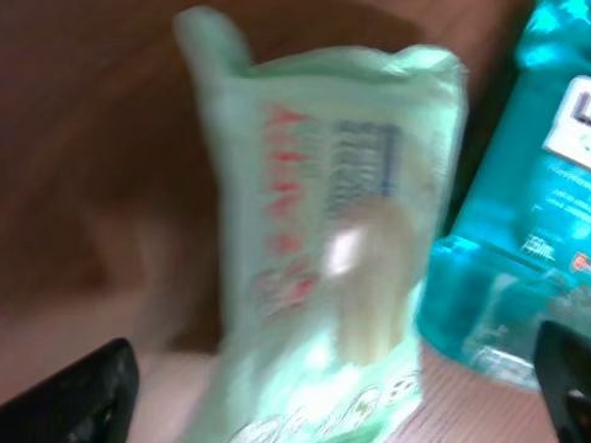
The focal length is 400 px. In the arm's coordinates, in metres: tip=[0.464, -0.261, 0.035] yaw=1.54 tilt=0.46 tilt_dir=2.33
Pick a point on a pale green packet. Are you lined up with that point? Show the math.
Pale green packet: pixel (333, 122)
Going straight down, the gripper lands at: (318, 358)
Error right in the picture ≈ 0.002 m
Error up in the picture ≈ 0.057 m
Picture right, in the arm's axes = (cos(yaw), sin(yaw)) = (cos(1.54), sin(1.54)) = (0.031, 1.000)
Picture up, in the arm's axes = (-sin(yaw), cos(yaw)) = (-1.000, 0.031)
Move = error right × picture right + error up × picture up = 0.002 × (0.031, 1.000) + 0.057 × (-1.000, 0.031) = (-0.057, 0.004) m
New position = tip + move = (0.464, -0.261) + (-0.057, 0.004) = (0.407, -0.257) m
Distance to move = √((-0.057)² + 0.004²) = 0.057 m
Lined up (within 0.02 m)? 0.057 ≥ 0.02, so no
